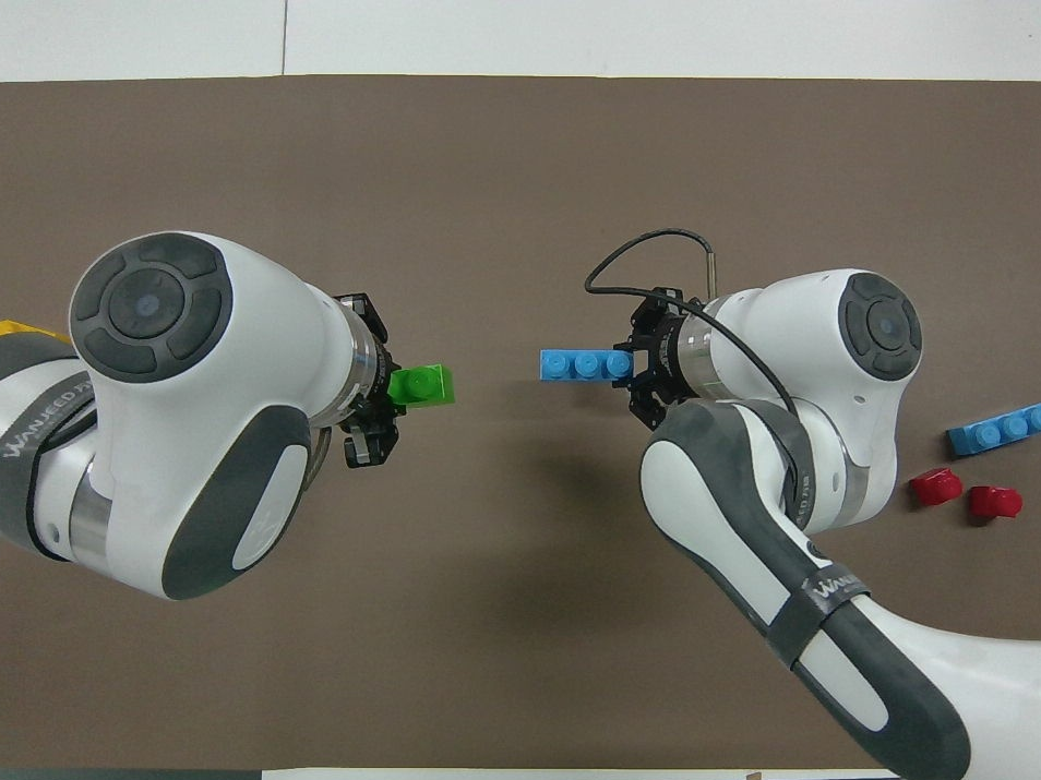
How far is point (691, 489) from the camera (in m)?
0.454
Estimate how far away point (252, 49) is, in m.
0.908
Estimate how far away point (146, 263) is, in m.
0.320
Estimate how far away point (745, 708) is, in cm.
81.5
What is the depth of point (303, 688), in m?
0.816
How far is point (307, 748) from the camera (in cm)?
81.3
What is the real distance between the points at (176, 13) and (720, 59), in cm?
66.9
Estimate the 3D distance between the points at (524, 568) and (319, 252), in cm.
44.0
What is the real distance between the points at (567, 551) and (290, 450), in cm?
50.4
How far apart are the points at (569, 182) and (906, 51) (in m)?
0.441
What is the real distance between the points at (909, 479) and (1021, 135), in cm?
43.3
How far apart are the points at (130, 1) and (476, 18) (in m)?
0.427
